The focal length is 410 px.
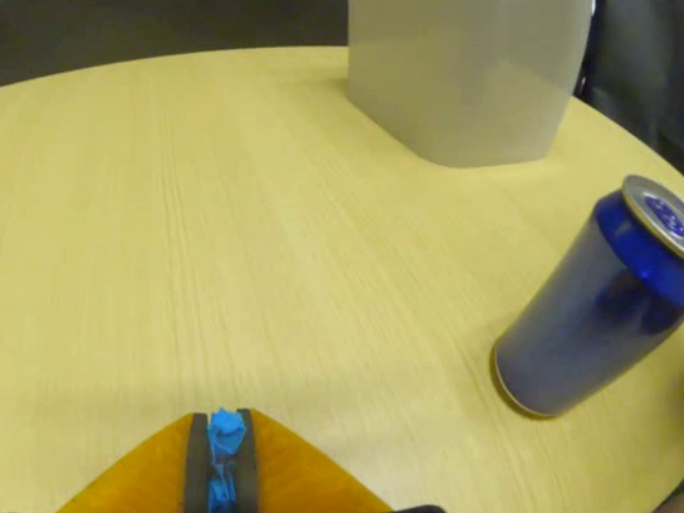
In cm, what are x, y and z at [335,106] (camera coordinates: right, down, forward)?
(0.1, -19.1, 43.1)

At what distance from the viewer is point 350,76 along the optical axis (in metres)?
0.420

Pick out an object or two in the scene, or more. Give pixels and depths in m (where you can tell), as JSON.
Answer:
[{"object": "can", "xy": [600, 298]}, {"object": "bin", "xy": [462, 22], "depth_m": 0.241}]

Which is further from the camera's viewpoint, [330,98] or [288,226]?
[330,98]

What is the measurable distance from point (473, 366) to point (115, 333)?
18.8cm

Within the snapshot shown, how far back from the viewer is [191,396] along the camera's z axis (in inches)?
6.38

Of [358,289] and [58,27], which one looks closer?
[358,289]

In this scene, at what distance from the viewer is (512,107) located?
309 millimetres

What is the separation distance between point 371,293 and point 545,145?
0.296 m

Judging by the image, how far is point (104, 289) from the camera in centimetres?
19.6

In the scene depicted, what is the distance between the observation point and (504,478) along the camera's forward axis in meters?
0.154

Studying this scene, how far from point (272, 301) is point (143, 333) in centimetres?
7.1

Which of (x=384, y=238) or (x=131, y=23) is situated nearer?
(x=384, y=238)

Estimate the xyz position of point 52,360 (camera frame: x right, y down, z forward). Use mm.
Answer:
(-140, 62, 156)

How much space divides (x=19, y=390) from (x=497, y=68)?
1.287 feet

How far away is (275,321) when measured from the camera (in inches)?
7.99

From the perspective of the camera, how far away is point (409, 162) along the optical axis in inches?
13.71

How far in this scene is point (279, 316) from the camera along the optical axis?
0.205 metres
